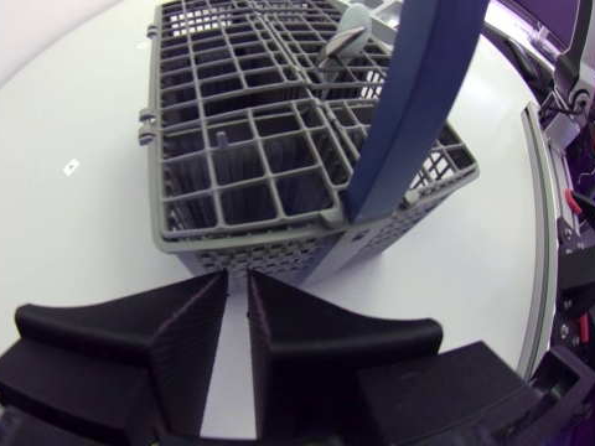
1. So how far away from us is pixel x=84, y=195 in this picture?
Roughly 20.4 cm.
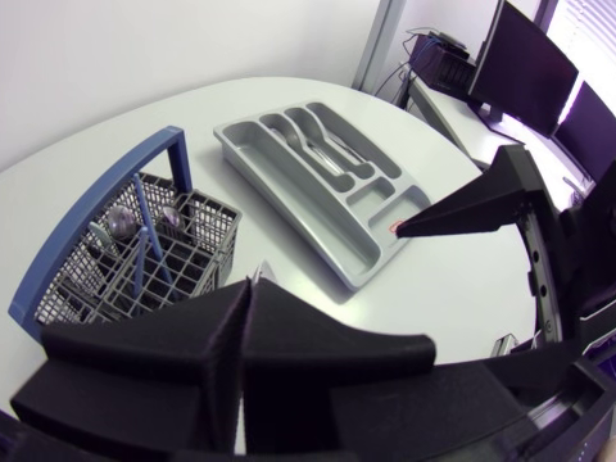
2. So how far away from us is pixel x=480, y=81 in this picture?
Roughly 88.6 cm.
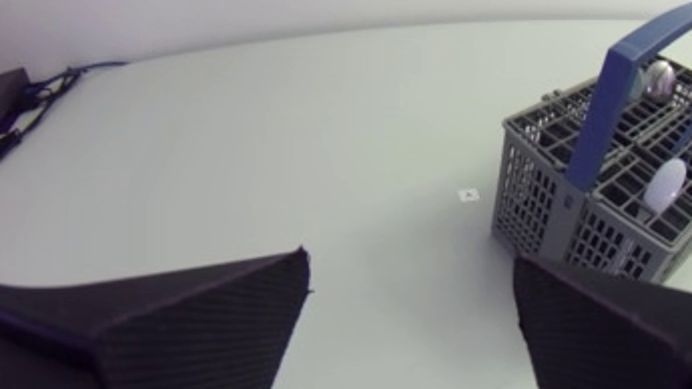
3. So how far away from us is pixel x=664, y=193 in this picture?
Roughly 21.4 cm.
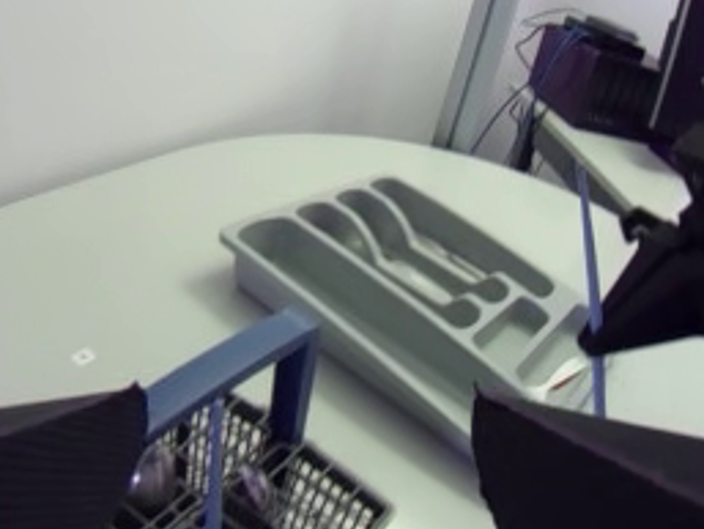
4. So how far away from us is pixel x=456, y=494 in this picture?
Roughly 46.0 cm.
